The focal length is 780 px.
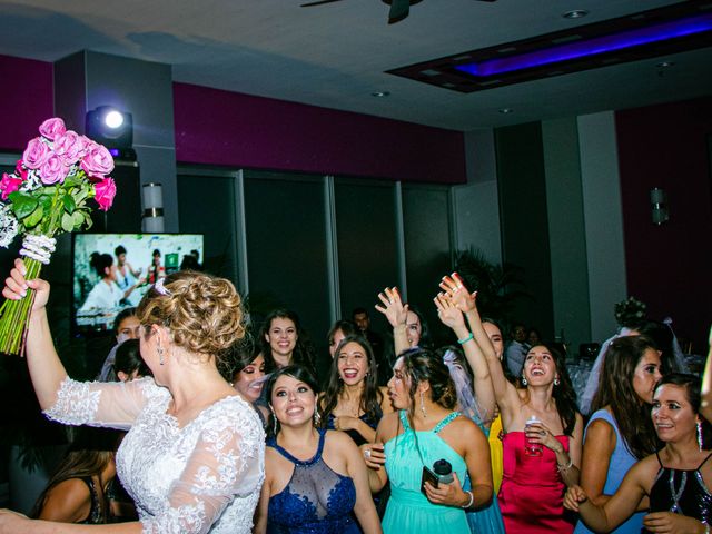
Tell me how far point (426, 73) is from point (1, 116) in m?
3.64

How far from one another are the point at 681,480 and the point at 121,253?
3.96 meters

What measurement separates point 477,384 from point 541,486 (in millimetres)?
536

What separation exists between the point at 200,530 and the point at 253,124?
6.28 m

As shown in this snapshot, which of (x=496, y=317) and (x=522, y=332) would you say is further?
(x=496, y=317)

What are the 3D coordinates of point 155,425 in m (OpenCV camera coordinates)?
(-0.53, 0.42, 2.06)

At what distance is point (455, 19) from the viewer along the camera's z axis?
568 centimetres

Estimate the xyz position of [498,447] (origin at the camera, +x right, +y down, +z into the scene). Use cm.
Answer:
(69, 87, 375)

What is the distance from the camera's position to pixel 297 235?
826cm

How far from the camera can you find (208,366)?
2.01 metres

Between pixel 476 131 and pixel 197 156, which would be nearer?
pixel 197 156

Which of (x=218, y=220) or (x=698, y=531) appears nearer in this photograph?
(x=698, y=531)

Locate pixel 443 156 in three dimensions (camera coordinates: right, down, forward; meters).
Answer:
(1.14, -1.44, 10.15)

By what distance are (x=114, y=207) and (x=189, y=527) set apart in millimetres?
4444

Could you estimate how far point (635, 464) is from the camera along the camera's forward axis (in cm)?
286

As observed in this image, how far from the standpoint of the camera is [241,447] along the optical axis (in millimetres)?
1839

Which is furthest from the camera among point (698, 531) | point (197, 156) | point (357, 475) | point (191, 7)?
point (197, 156)

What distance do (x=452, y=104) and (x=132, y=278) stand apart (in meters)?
4.45

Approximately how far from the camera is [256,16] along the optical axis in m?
5.34

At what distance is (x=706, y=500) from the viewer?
2.59 metres

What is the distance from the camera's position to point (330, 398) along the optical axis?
4.16m

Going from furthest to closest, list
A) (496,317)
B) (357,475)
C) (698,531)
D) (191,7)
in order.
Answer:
(496,317), (191,7), (357,475), (698,531)

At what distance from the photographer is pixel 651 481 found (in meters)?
2.79
